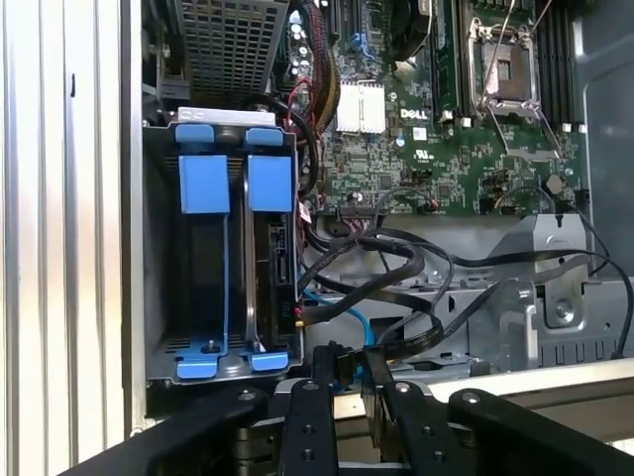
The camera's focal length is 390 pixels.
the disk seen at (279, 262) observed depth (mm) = 188
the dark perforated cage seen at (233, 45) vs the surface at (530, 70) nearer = dark perforated cage seen at (233, 45)
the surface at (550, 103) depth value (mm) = 392
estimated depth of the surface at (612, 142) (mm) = 381
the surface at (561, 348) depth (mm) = 288
